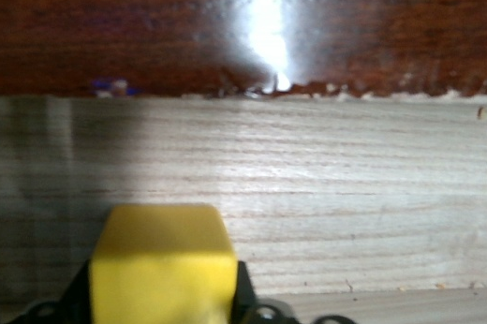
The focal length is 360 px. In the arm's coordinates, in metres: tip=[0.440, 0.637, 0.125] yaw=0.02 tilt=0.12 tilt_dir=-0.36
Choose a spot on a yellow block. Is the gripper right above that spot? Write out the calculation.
Yellow block: at (163, 284)
Spot straight below the gripper: (168, 280)
Offset right in the image ≈ -0.004 m
Offset up in the image ≈ 0.019 m
Image right, in the arm's axes = (cos(yaw), sin(yaw)) = (cos(0.02), sin(0.02)) = (1.000, 0.020)
Image up, in the arm's axes = (-sin(yaw), cos(yaw)) = (-0.020, 1.000)
Move = offset right × image right + offset up × image up = -0.004 × (1.000, 0.020) + 0.019 × (-0.020, 1.000) = (-0.004, 0.019) m
Target = tip + move = (0.440, 0.637) + (-0.004, 0.019) = (0.436, 0.656) m
Distance to move = √((-0.004)² + 0.019²) = 0.019 m
Lined up (within 0.02 m)? 0.019 < 0.02, so yes
